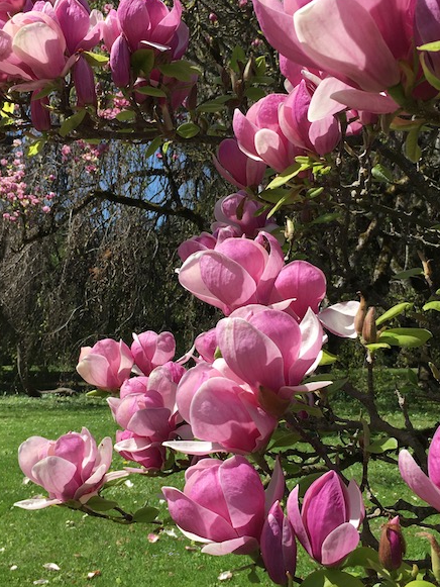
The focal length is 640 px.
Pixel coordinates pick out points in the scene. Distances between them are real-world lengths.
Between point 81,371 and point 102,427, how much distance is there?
7333 mm

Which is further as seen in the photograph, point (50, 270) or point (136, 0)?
point (50, 270)

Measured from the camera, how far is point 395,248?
5646 millimetres

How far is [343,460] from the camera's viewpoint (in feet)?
4.49

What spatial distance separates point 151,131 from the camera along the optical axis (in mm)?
1180

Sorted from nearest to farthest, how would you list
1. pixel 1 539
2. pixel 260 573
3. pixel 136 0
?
1. pixel 136 0
2. pixel 260 573
3. pixel 1 539

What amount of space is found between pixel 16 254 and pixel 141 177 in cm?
265

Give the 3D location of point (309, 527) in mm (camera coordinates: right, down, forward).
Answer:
(81, 211, 581)

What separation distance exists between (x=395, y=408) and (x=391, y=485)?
453cm

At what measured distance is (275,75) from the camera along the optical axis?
315 cm

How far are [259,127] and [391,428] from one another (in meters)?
0.47

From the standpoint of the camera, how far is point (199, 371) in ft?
2.20

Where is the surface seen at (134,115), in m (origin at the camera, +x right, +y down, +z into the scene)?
(-0.16, -0.33, 1.21)

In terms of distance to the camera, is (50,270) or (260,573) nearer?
(260,573)

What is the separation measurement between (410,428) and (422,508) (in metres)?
0.18

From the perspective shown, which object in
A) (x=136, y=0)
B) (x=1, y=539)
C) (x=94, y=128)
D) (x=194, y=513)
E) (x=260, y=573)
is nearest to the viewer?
(x=194, y=513)

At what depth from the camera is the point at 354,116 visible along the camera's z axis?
0.93 meters

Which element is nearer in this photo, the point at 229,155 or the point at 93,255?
the point at 229,155

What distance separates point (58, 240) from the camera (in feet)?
31.5

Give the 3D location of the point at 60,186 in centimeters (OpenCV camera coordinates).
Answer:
(-204, -136, 819)

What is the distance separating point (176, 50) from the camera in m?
1.05

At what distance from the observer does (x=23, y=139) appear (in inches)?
320

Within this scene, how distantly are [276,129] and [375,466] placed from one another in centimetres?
582
